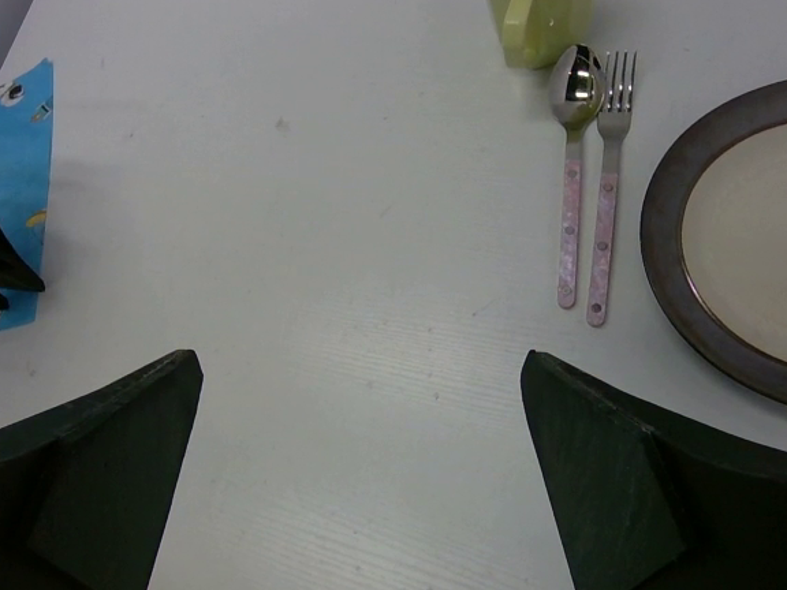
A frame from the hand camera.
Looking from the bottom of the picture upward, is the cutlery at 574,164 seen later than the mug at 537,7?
no
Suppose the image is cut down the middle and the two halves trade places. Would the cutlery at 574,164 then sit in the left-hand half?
yes
